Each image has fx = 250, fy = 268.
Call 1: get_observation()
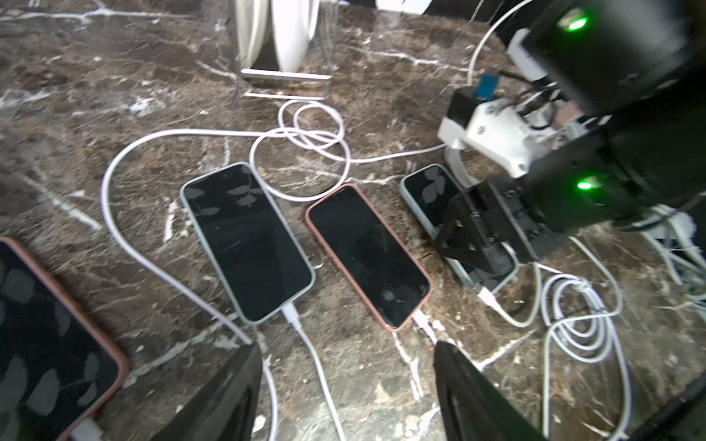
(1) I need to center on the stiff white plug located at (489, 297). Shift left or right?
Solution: right
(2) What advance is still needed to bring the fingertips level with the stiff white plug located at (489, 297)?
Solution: I'd say 0.136 m.
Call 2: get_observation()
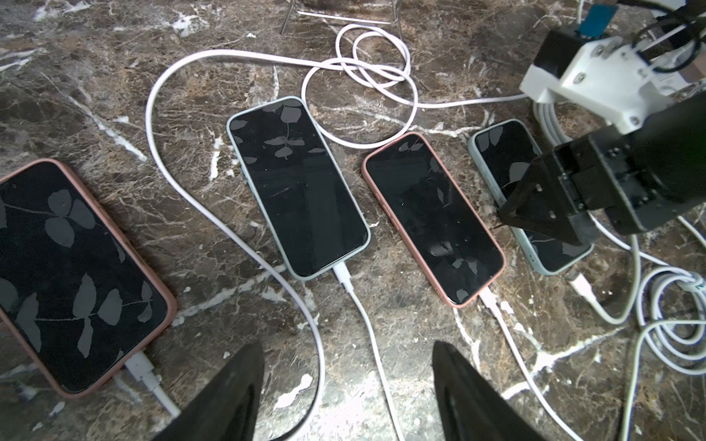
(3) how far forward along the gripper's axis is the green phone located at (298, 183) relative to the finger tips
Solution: Approximately 0.138 m.
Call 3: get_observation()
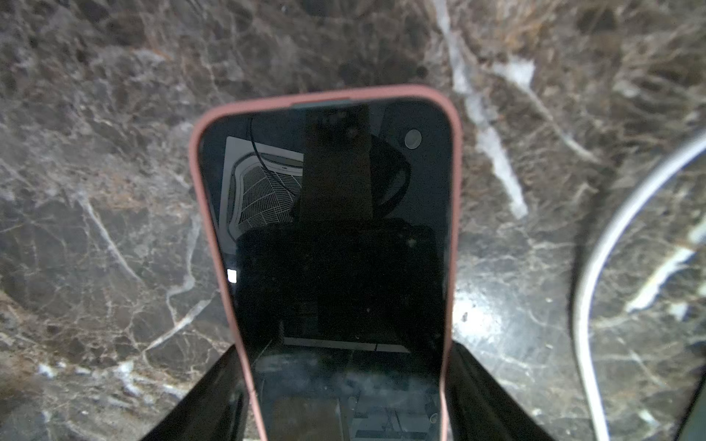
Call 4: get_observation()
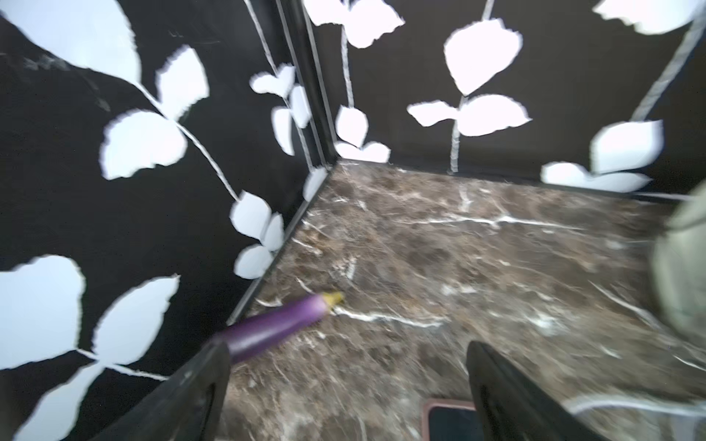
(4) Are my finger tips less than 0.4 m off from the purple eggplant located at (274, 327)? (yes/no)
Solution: yes
